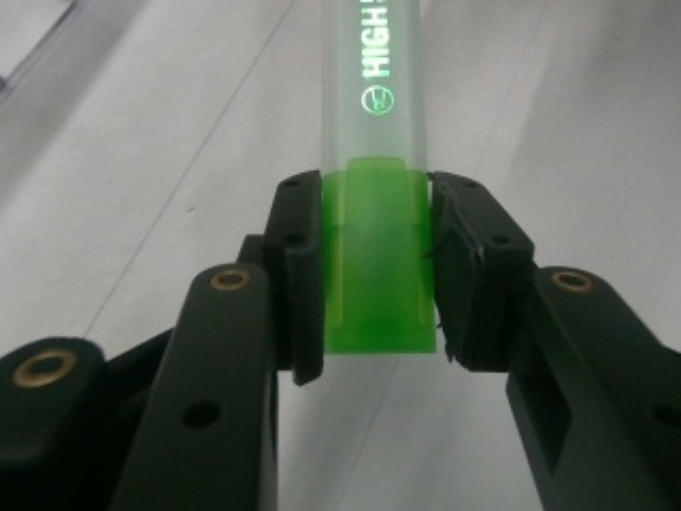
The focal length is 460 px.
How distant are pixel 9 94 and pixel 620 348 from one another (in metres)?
0.197

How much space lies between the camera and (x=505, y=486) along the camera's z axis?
0.140 meters

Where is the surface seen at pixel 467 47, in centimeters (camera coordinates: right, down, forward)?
(5.0, -8.2, 18.2)

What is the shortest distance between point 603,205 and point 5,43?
219 millimetres

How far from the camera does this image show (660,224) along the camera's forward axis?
16.7cm

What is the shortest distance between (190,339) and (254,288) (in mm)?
15

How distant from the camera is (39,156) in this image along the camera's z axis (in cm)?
15.8

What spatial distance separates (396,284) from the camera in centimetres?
9.2

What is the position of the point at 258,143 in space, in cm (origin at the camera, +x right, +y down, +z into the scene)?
(-2.9, -4.0, 16.5)

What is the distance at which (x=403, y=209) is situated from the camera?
0.094 meters

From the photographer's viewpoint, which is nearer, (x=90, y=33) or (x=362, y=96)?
(x=362, y=96)

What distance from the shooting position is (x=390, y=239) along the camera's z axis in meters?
0.092

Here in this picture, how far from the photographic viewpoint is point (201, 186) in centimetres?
15.9

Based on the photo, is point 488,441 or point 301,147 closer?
point 488,441

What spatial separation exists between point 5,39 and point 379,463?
18.9cm

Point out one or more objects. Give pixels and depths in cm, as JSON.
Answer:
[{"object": "barrel", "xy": [373, 73], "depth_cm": 9.9}]

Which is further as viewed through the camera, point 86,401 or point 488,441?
point 488,441

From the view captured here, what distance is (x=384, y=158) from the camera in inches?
3.72
